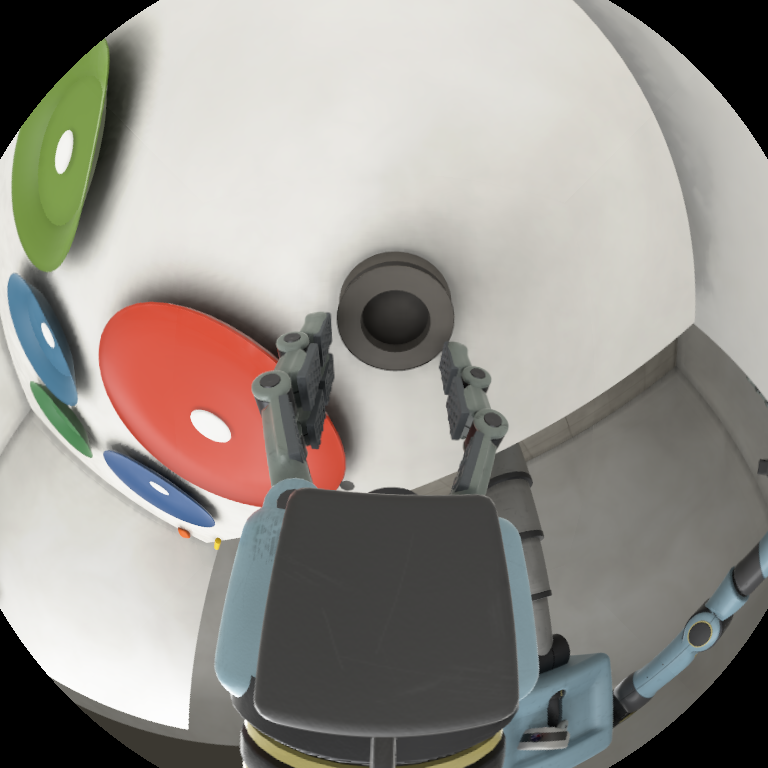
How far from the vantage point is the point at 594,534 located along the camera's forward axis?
0.95m

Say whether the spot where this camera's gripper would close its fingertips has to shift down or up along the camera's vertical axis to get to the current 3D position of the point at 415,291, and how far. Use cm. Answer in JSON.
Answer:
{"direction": "up", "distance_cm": 3.7}

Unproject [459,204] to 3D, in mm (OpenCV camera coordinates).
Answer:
(45, -107, 130)

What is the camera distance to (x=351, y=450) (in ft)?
0.93

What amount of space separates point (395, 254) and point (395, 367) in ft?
0.24

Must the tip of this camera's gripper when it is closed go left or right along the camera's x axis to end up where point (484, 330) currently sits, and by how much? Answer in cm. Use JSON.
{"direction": "right", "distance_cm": 7.2}

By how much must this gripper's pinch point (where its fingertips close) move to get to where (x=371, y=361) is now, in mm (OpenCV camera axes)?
(-10, 0, 28)

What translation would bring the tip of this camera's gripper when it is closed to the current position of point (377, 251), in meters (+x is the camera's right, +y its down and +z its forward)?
(-0.006, -0.068, 0.008)

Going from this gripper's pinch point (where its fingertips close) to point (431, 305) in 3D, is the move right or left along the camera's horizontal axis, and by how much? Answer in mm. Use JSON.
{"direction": "right", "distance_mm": 25}

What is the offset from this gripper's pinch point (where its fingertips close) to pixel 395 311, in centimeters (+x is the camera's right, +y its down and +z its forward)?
(0.6, -3.4, 2.9)

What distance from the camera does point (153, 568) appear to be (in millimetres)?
576

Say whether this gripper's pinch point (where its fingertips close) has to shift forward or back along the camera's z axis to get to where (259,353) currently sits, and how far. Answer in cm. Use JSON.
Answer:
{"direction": "forward", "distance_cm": 3.6}

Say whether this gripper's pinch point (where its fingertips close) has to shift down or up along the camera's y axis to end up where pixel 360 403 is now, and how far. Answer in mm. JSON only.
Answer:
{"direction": "down", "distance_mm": 32}

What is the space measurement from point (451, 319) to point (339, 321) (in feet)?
0.22

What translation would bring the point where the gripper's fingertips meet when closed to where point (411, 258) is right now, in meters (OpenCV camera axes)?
(0.014, -0.059, 0.000)

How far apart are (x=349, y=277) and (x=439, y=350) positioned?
2.84 inches

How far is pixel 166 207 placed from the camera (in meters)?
0.12

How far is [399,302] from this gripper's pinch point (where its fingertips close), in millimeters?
47

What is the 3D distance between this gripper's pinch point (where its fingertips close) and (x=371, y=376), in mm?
73

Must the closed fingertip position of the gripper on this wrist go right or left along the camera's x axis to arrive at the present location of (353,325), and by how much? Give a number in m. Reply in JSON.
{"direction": "left", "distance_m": 0.020}
